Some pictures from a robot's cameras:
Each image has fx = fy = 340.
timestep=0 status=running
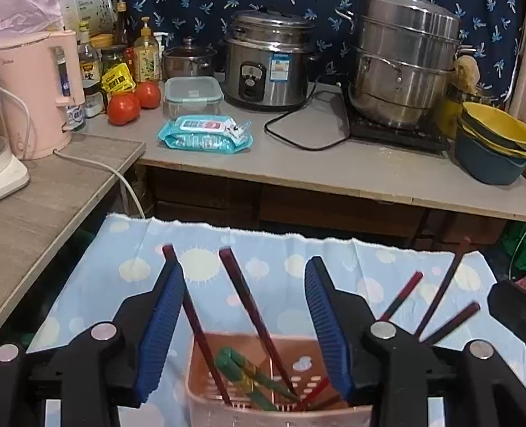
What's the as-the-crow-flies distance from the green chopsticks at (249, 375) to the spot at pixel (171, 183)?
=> My estimate is 72.0cm.
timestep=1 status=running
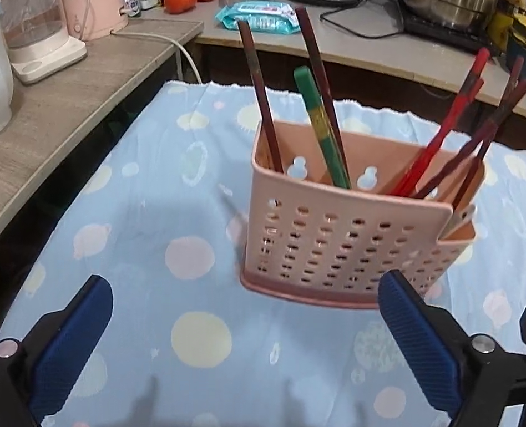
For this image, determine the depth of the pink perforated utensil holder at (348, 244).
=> The pink perforated utensil holder at (348, 244) sits about 24.3cm away.
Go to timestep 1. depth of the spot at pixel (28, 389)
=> Estimated at 5.8cm.
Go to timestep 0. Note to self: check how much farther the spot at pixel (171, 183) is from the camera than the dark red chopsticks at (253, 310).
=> Approximately 61.7cm.
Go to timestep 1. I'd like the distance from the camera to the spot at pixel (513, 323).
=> That's 29.1cm.
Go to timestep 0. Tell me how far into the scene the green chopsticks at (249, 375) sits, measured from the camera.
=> Maybe 18.0cm.
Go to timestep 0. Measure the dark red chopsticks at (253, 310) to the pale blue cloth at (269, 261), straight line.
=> They're about 28.5cm apart.
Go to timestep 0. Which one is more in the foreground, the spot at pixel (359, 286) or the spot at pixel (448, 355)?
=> It's the spot at pixel (448, 355).
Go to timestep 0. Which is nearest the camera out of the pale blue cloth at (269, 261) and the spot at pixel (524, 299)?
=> Looks like the spot at pixel (524, 299).
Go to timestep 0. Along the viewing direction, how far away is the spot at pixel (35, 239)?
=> Estimated at 42.1cm.
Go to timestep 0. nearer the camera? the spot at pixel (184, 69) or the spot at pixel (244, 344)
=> The spot at pixel (244, 344) is closer.
